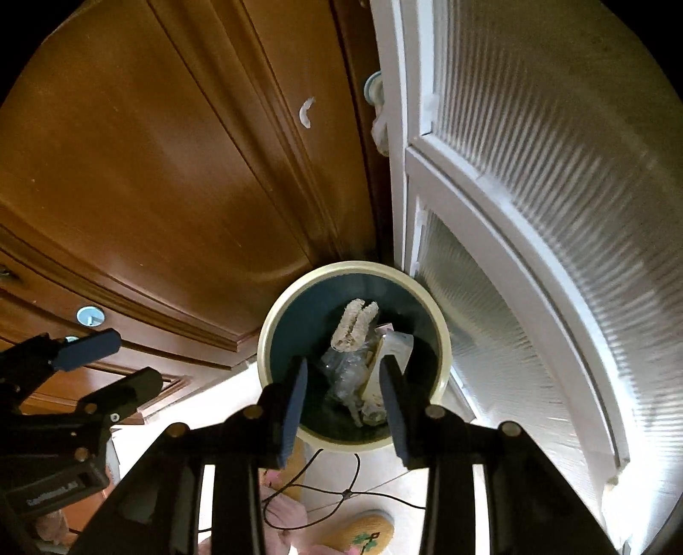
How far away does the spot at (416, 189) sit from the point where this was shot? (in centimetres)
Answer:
Depth: 17.2 centimetres.
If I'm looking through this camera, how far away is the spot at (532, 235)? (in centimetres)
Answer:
Somewhere near 9.9 centimetres.
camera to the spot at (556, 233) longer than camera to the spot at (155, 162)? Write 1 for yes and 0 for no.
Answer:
0
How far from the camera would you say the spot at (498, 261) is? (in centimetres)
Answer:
About 12.7 centimetres from the camera.
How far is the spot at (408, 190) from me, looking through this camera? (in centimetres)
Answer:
The spot at (408, 190) sits about 18.6 centimetres away.
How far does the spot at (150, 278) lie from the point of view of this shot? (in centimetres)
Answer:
It's 20.7 centimetres away.
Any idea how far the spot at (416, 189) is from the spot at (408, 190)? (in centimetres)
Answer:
~1.5 centimetres
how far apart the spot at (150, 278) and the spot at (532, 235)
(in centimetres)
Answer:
approx 29.8 centimetres
